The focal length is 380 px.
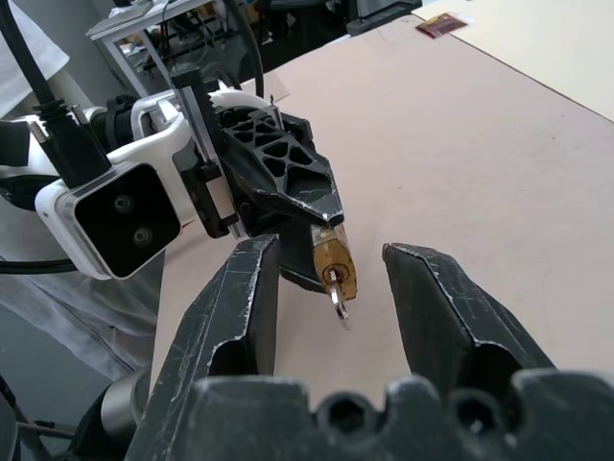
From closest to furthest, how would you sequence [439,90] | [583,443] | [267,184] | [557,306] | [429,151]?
[583,443] < [267,184] < [557,306] < [429,151] < [439,90]

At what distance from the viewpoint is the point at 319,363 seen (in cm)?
22.5

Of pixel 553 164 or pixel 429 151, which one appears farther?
pixel 429 151

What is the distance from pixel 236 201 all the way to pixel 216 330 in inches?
4.11

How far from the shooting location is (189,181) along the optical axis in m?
0.16

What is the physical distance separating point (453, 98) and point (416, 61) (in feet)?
0.39

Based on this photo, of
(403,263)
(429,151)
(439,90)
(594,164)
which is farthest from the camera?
(439,90)

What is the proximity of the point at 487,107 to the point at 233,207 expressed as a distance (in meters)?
0.31

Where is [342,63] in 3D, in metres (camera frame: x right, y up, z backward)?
(0.057, 0.239, -0.550)

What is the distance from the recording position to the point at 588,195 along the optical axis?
0.25 metres

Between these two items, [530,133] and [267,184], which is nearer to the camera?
[267,184]

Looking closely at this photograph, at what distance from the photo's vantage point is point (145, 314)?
799 mm

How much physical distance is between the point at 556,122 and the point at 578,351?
8.30 inches

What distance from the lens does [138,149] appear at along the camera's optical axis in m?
0.17

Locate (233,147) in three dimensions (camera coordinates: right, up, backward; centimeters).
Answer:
(-2.6, 3.1, -14.6)

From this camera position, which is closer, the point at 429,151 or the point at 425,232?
the point at 425,232

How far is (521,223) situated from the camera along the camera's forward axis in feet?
0.83

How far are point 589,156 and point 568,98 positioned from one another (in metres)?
0.09

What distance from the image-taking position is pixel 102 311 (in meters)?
0.74

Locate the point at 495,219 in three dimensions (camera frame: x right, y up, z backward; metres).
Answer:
(0.133, 0.007, -0.262)

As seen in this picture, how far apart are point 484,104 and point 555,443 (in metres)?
0.39

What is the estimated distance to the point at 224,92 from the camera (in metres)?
0.18

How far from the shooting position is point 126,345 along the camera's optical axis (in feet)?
2.70
